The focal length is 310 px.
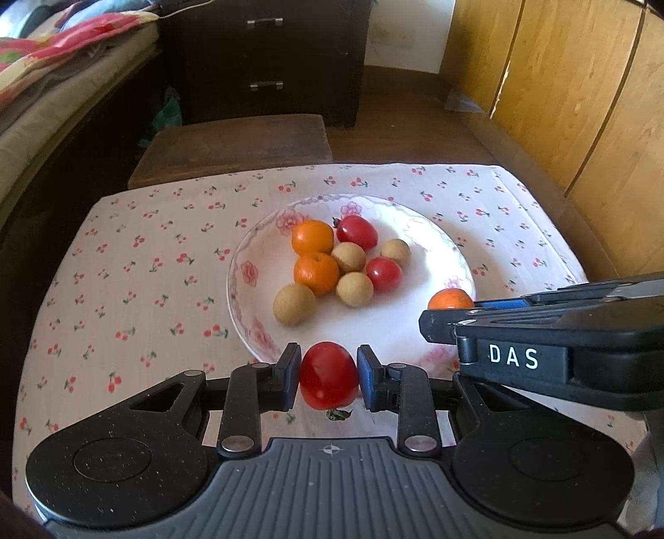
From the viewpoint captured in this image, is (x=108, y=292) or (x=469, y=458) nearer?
(x=469, y=458)

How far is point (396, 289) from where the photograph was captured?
24.6 centimetres

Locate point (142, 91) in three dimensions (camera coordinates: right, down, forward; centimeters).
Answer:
(-41.7, -42.0, 49.7)

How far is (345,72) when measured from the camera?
73.8cm

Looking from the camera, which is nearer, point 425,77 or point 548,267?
point 548,267

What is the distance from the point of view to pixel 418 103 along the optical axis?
1.088 meters

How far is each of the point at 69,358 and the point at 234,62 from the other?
80.2cm

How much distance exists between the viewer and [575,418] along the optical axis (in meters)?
0.182

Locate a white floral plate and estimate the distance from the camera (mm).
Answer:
(245, 290), 217 mm

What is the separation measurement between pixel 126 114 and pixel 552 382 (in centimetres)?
69.7

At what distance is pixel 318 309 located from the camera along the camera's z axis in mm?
232

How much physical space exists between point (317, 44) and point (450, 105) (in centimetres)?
67.5

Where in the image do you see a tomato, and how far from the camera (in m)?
[328, 380], 0.135 m

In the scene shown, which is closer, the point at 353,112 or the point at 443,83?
the point at 353,112

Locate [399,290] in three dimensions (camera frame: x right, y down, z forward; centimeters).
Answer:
(5.5, 0.7, 24.6)

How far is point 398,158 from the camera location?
82.2 centimetres

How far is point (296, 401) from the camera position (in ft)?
0.639

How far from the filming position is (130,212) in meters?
0.300

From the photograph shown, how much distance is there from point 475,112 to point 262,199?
0.992m
